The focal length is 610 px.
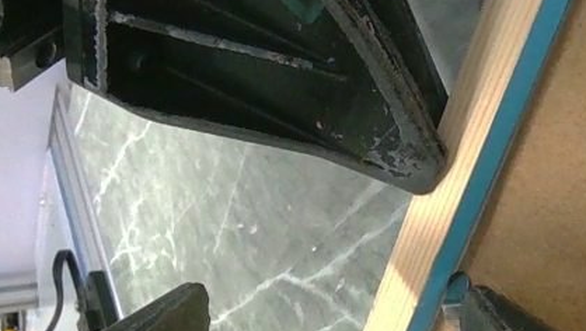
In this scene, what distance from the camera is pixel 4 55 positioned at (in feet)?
0.427

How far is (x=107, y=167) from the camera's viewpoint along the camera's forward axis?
0.481 metres

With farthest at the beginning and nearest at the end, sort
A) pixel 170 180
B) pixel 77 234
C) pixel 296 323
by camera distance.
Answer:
pixel 77 234, pixel 170 180, pixel 296 323

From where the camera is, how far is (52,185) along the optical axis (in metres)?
0.646

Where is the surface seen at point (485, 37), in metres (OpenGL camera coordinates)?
(0.043, 0.028, -0.134)

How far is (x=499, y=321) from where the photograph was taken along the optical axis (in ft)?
0.354

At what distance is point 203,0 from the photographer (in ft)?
0.455

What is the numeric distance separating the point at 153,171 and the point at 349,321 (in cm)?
21.3

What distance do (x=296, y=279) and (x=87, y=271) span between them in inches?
13.02

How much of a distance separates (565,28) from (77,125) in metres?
0.496

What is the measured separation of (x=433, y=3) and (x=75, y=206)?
1.515 feet

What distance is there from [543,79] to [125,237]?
369 mm

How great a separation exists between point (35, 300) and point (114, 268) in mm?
355

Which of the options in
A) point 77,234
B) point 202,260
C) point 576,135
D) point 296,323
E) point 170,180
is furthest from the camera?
point 77,234

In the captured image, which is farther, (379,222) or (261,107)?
(379,222)

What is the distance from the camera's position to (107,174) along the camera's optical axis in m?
0.482

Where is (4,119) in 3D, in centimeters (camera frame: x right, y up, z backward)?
(-26.9, 4.1, -60.8)

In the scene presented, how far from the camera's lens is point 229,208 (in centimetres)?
29.6

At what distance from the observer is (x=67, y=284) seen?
53.9cm

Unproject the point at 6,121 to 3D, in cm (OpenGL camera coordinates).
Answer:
(-26.8, 4.0, -60.8)

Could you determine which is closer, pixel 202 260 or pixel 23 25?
pixel 23 25

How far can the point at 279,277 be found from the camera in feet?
0.837

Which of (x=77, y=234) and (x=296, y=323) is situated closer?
(x=296, y=323)
